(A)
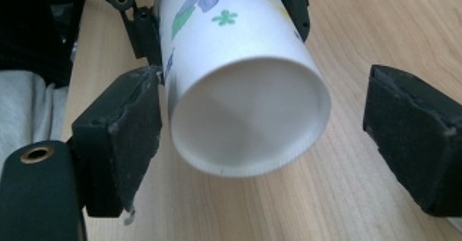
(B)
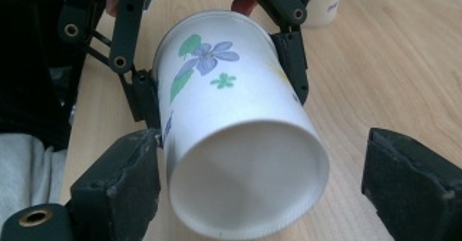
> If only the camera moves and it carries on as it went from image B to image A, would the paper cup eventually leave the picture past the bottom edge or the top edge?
the top edge
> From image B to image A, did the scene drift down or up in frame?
up
